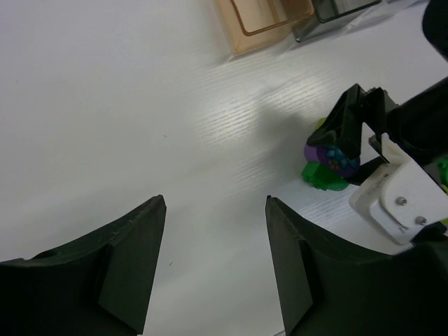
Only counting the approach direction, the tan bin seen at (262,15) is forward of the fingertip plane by 278 mm.
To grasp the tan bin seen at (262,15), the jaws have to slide right.
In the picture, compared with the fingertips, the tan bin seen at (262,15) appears higher.
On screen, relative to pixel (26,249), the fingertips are higher.
